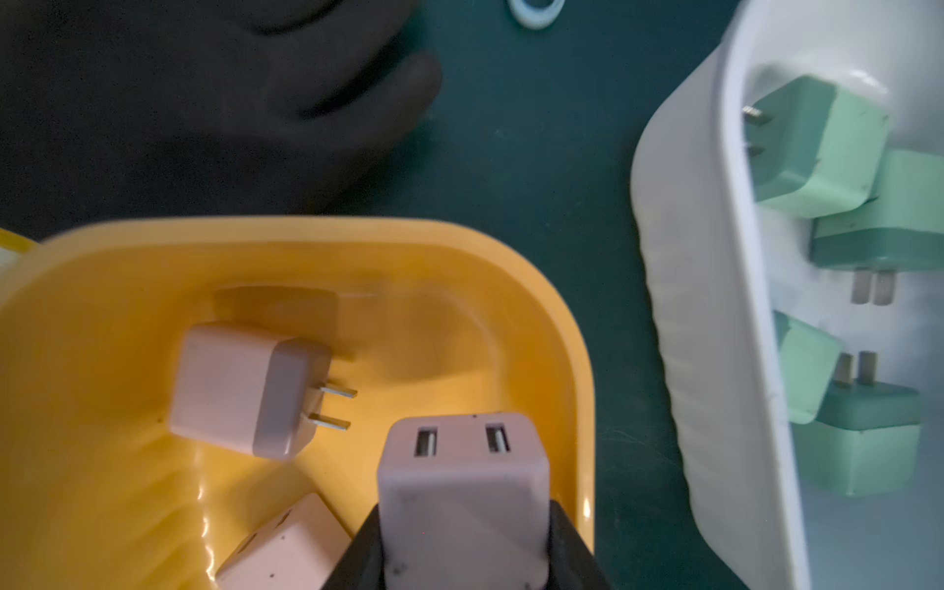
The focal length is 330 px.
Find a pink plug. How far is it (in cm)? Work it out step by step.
Pixel: (461, 490)
Endpoints: (379, 501), (549, 501)
Apparent size = 549 - 379 = 170 px
Real size ~ 3.7 cm
Depth = focal length * real size / apparent size = 330 * 3.7 / 170 = 7.2 cm
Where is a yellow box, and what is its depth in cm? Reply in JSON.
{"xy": [306, 229], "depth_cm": 8.6}
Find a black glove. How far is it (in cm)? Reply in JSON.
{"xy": [204, 102], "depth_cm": 10.8}
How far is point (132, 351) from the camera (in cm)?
11.6
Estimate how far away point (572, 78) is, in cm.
14.6
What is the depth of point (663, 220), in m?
0.123
